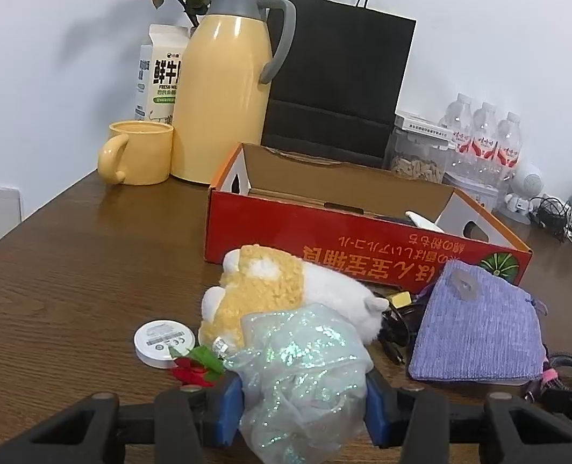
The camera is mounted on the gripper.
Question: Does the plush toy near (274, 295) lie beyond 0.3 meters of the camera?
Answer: No.

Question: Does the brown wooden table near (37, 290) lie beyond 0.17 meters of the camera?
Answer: Yes.

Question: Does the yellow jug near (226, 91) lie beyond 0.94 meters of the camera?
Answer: No.

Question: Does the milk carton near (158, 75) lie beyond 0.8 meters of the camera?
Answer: No.

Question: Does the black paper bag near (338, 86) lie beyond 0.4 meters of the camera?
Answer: Yes.

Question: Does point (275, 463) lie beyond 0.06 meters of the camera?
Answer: Yes.

